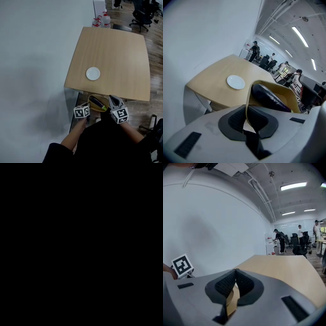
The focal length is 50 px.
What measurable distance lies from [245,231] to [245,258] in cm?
51.0

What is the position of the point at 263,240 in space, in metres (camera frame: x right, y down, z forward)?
(0.733, -0.137, 1.800)

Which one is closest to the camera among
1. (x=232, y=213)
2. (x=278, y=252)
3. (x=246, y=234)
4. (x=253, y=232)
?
(x=232, y=213)

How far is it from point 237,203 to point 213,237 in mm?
875

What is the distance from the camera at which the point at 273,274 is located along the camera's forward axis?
0.40m

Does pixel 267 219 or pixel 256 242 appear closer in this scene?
pixel 256 242

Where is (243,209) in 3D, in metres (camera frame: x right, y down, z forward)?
(-0.010, -0.801, 0.947)

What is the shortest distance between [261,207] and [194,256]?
11.026 feet

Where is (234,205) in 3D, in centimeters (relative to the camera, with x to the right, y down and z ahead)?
(-16.9, -72.0, 73.6)

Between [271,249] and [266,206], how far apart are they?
2.06 m

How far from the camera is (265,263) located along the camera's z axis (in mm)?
649

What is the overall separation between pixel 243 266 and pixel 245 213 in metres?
1.06

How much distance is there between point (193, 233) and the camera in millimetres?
294

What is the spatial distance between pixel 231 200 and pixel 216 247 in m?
0.91

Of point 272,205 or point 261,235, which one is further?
point 272,205

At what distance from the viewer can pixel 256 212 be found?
1.55 m

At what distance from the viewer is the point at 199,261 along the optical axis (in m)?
0.32

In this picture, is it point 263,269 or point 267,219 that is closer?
point 263,269

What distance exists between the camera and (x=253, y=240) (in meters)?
1.16

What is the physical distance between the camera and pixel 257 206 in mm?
1842

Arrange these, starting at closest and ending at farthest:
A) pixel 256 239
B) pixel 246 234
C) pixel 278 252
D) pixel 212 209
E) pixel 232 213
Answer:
pixel 212 209 → pixel 232 213 → pixel 246 234 → pixel 256 239 → pixel 278 252

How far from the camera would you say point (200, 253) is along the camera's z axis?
336 mm

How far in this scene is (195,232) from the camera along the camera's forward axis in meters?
0.30
